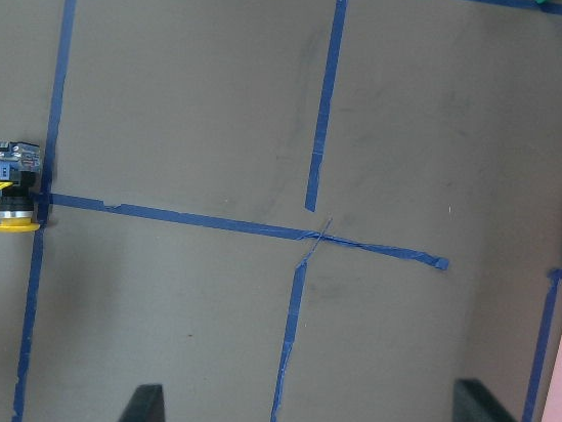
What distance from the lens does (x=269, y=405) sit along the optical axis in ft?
1.458

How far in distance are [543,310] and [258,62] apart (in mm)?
349

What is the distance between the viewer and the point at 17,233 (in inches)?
17.03

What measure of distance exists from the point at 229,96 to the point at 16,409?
355 mm

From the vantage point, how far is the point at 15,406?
43.7cm

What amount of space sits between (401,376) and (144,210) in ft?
0.937

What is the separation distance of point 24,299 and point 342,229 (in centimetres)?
30.3

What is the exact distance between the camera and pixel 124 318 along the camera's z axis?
43.8cm

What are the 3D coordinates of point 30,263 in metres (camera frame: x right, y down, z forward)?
(-0.233, 0.049, 0.434)

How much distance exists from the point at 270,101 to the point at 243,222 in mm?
113

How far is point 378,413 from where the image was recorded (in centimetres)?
44.7

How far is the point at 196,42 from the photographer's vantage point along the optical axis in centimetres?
42.9

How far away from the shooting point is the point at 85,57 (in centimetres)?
42.8

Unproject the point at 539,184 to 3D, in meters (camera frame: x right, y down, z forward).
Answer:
(0.238, -0.024, 0.442)

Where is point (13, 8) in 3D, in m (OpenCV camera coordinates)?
(-0.241, -0.182, 0.425)

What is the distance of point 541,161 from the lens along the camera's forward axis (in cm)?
44.1

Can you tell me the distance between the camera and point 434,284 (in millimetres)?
443

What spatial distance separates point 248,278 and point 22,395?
0.242m
